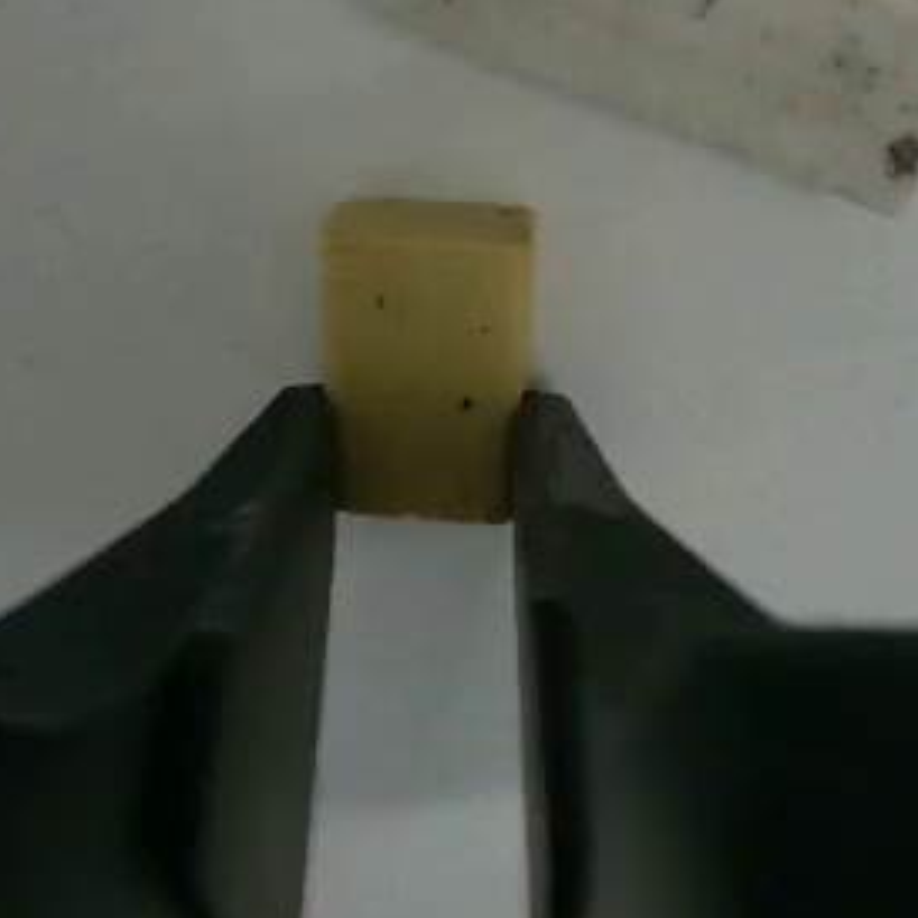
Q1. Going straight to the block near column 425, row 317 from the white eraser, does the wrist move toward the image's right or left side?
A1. Left.

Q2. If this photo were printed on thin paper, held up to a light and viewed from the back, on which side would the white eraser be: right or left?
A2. Left.

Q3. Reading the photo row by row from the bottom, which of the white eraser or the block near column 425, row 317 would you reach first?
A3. The block.

